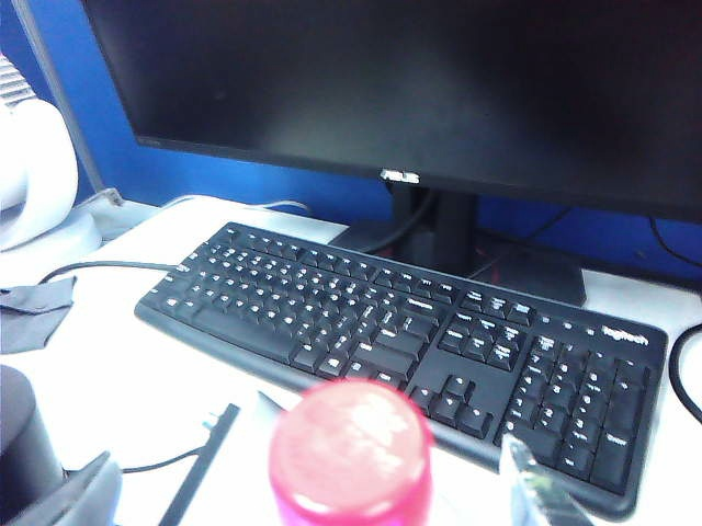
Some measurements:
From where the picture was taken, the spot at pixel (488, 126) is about 32.8 cm away.
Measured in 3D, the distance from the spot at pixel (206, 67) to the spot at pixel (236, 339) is 23.0 cm.
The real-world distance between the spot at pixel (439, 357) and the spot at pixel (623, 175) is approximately 17.6 cm.
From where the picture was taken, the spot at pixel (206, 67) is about 41.7 cm away.
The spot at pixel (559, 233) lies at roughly 50.2 cm from the camera.
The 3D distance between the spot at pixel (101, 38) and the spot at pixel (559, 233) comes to 47.5 cm.
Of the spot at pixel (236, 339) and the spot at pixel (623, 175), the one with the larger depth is the spot at pixel (236, 339).
